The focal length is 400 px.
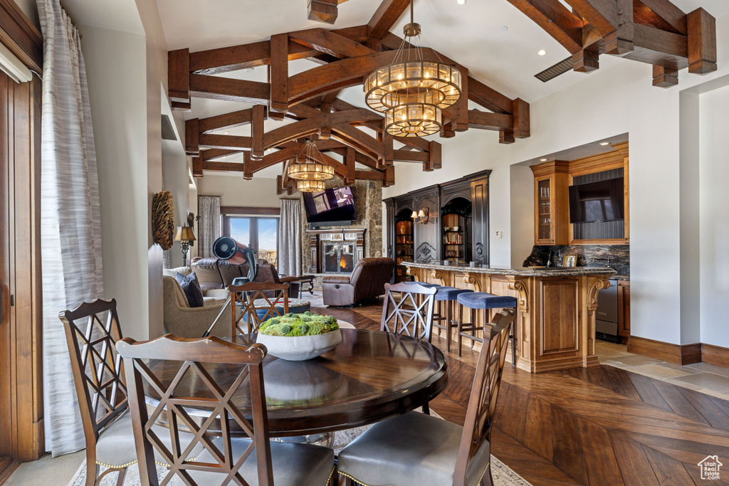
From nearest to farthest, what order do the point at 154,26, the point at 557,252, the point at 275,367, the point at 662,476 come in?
the point at 275,367, the point at 662,476, the point at 154,26, the point at 557,252

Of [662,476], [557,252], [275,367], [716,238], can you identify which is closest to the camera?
[275,367]

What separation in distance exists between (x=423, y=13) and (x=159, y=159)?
3365 millimetres

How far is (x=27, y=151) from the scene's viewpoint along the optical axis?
2.21 meters

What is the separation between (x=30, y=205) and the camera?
2.21 metres

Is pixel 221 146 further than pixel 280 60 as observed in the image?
Yes

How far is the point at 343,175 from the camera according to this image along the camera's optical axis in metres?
9.27

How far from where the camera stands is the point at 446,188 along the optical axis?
8094mm

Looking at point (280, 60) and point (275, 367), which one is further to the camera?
point (280, 60)

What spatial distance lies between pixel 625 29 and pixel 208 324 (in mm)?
4412

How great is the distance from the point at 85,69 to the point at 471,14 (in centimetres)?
383

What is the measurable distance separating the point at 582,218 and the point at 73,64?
593 cm

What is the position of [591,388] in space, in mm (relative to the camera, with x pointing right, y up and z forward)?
(1915, -1229, 3393)

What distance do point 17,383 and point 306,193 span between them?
30.6ft

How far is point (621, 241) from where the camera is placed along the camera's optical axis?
526 centimetres

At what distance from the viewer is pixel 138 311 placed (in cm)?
277

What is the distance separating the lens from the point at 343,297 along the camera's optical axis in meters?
7.79

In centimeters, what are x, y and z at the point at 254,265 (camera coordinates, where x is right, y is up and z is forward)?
(-128, -26, 468)

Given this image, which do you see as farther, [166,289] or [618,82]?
[618,82]

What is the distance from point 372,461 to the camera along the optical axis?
1446 millimetres

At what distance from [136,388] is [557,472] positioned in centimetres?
211

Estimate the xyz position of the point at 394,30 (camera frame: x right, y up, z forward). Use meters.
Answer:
(0.38, 2.76, 5.23)

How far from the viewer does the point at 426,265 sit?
548 centimetres
